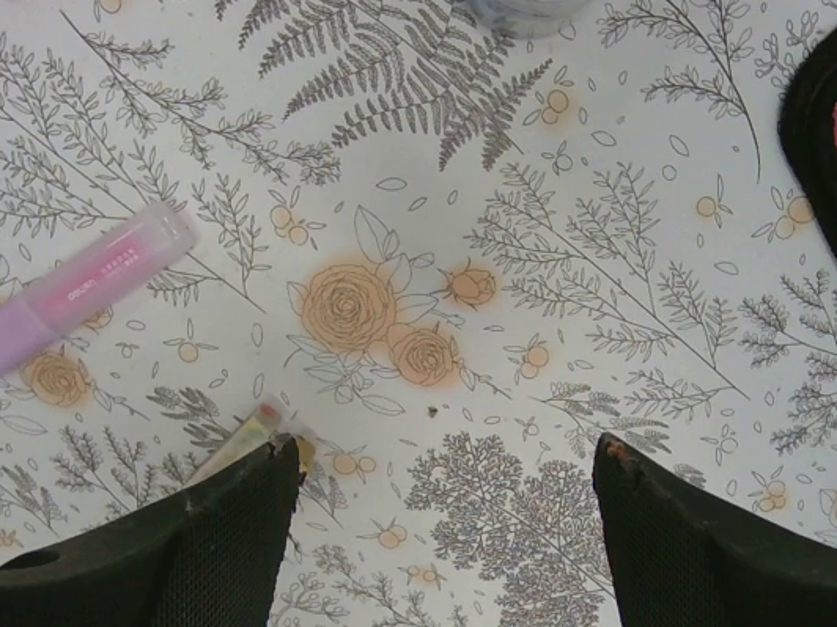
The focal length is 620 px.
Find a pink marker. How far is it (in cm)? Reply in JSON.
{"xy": [154, 238], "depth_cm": 25.5}
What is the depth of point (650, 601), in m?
0.108
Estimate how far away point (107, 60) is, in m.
0.244
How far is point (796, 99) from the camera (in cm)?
24.8
